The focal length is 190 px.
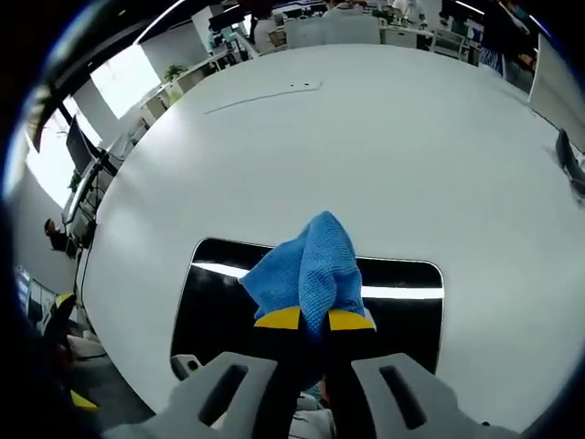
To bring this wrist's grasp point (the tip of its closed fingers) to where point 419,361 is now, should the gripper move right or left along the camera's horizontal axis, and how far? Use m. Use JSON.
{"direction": "right", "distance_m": 0.073}

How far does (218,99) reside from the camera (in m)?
0.433

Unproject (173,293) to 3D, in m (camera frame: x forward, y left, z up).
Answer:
(0.169, 0.144, -0.078)

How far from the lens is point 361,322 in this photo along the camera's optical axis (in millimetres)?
87

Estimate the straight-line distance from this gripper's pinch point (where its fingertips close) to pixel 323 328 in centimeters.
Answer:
3.6

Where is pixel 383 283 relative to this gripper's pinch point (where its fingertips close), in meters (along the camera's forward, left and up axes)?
(0.002, -0.049, 0.010)

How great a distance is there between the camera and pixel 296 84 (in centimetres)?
35.1

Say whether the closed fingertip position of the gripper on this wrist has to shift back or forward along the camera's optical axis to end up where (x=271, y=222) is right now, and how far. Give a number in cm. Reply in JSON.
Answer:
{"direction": "forward", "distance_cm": 5.6}

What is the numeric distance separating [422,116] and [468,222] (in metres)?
0.189

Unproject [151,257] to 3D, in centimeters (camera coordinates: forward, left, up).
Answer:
(20.1, 20.8, -4.8)

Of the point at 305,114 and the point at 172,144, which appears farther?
the point at 172,144

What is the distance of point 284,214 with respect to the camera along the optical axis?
186mm

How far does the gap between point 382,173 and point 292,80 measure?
366mm

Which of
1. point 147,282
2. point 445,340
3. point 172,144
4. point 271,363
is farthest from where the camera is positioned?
point 172,144

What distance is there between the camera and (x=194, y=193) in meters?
0.237

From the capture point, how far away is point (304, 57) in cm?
51.5

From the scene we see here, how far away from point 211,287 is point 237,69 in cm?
92.5

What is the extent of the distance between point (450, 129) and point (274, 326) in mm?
329

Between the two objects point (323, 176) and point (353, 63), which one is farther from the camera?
point (353, 63)

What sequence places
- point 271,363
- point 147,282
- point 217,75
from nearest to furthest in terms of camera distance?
point 271,363
point 147,282
point 217,75

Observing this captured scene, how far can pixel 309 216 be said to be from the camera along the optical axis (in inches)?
7.01

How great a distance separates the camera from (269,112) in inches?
11.86

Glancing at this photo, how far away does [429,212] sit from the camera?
0.504 feet

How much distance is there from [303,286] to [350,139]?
7.58 inches

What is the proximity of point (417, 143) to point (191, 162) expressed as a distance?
0.348 meters

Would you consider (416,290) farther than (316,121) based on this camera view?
No

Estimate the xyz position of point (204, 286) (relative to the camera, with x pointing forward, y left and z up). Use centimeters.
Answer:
(16.1, 9.5, -6.2)
